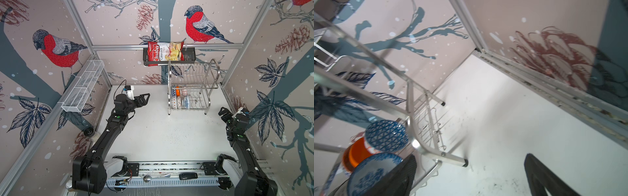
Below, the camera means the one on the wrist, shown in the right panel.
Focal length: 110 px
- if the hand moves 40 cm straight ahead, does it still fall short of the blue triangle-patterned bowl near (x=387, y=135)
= No.
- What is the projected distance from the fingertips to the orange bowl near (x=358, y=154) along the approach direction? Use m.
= 0.151
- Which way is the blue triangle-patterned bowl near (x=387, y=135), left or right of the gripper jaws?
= left
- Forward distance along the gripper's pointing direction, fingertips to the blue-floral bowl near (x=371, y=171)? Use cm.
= 9.8
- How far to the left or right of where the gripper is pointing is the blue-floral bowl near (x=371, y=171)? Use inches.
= 9.1 to the left
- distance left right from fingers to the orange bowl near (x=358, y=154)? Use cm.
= 31.7 to the left
